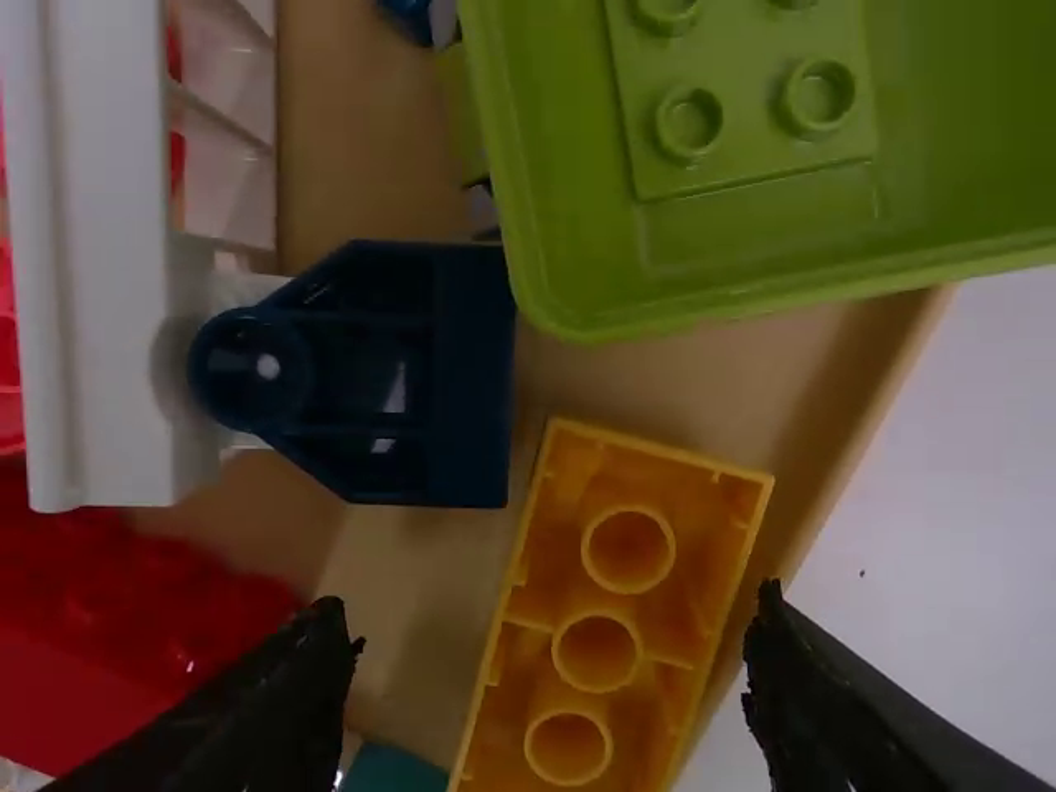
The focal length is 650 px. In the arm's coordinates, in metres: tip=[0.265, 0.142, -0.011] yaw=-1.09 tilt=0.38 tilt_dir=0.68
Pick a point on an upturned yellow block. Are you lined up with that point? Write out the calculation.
Upturned yellow block: at (598, 649)
Going straight down, the gripper lands at: (545, 635)
Gap right in the image ≈ 0.008 m
Gap up in the image ≈ -0.003 m
Image right, in the arm's axes = (cos(yaw), sin(yaw)) = (cos(-1.09), sin(-1.09)) = (0.462, -0.887)
Image up, in the arm's axes = (-sin(yaw), cos(yaw)) = (0.887, 0.462)
Move = gap right × image right + gap up × image up = 0.008 × (0.462, -0.887) + (-0.003) × (0.887, 0.462) = (0.001, -0.008) m
Goal = tip + move = (0.265, 0.142) + (0.001, -0.008) = (0.266, 0.134) m
Length of the move = √(0.001² + (-0.008)²) = 0.008 m
Lined up (within 0.02 m)? 0.008 < 0.02, so yes
